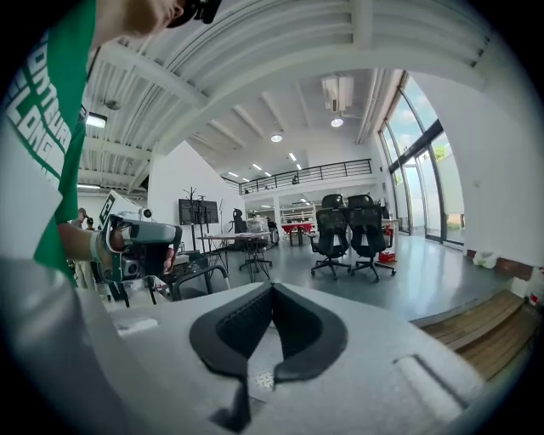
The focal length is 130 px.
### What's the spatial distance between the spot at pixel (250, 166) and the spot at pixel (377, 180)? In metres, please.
The distance is about 6.813 metres.

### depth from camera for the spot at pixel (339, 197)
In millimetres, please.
It's 1639 millimetres away.

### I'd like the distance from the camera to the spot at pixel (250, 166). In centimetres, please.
733.8 centimetres.

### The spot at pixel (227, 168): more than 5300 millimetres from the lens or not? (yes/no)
yes

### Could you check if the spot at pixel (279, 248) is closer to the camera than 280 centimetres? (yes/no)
no

